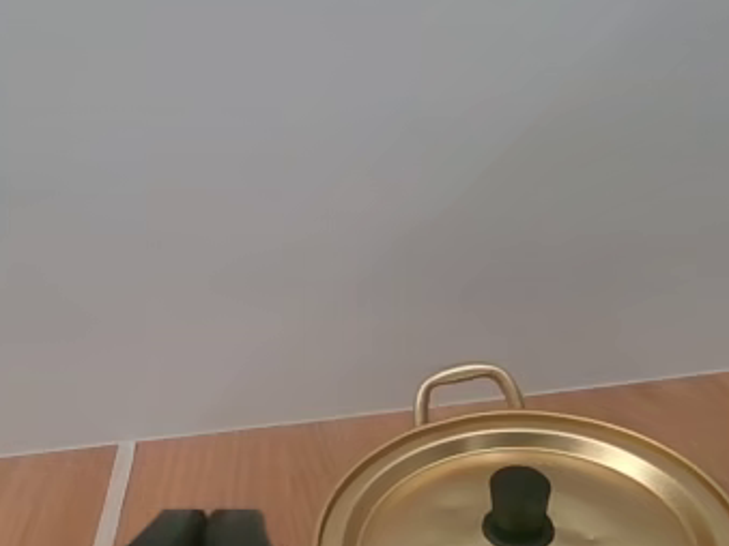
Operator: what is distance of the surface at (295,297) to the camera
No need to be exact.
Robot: Somewhere near 51 centimeters.
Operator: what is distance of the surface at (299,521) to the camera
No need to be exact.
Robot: Somewhere near 46 centimeters.
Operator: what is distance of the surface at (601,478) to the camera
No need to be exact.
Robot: Somewhere near 37 centimeters.
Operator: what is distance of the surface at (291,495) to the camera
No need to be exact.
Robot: Somewhere near 48 centimeters.
